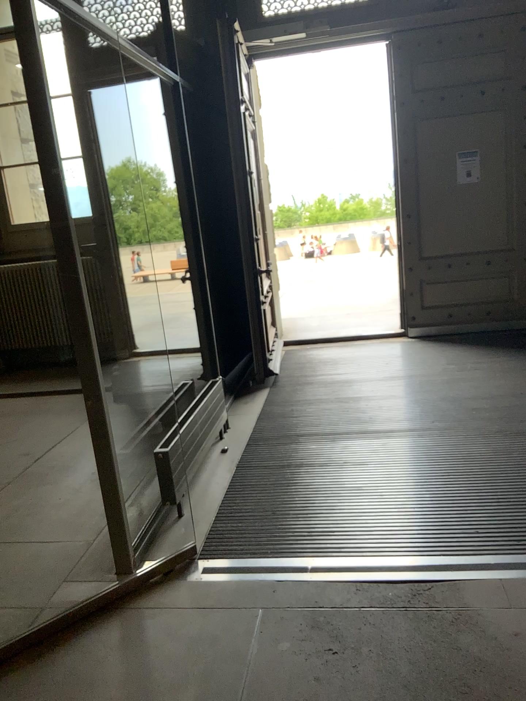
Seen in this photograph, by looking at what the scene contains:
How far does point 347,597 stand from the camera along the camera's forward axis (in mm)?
2197

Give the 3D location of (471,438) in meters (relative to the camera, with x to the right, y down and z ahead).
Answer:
(1.23, 0.53, 3.47)

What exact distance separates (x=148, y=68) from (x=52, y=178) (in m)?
1.34

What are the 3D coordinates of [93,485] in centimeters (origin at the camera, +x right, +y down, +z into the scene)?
(-100, 80, 343)

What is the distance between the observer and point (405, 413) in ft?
13.1

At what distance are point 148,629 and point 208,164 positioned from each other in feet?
10.9

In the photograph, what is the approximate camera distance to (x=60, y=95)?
2.15 meters

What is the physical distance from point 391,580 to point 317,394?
94.1 inches

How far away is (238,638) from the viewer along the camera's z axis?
6.73 ft

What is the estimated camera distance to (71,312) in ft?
7.54

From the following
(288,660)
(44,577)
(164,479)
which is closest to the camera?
(288,660)

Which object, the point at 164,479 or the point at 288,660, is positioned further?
the point at 164,479

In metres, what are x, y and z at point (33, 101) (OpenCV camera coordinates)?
(-0.84, -0.89, 2.12)

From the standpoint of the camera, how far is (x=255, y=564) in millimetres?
2465

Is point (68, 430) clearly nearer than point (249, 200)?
Yes

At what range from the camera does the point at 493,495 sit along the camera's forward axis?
2805mm

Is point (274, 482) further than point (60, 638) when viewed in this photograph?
Yes

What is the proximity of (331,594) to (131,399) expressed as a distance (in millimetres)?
2913

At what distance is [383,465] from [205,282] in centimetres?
181

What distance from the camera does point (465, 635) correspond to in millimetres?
1956

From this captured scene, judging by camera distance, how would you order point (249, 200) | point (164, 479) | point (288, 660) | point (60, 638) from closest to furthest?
point (288, 660) < point (60, 638) < point (164, 479) < point (249, 200)

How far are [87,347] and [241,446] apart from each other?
66.2 inches

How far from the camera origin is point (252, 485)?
10.5 ft
